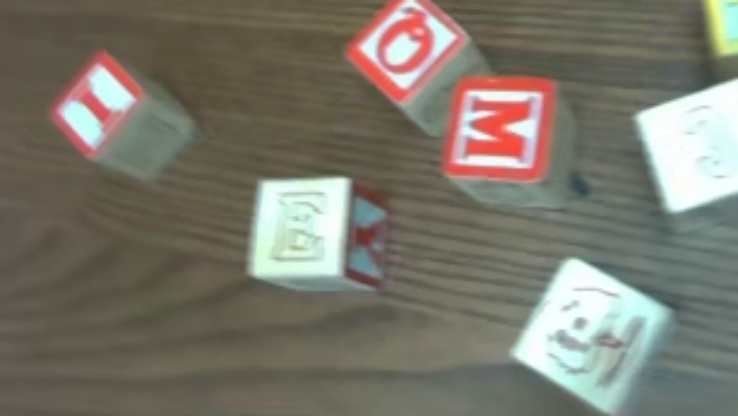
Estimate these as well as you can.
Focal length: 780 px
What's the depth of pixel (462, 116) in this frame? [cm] 22.1 centimetres
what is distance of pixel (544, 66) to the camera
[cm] 24.7 centimetres
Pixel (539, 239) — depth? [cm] 23.3 centimetres
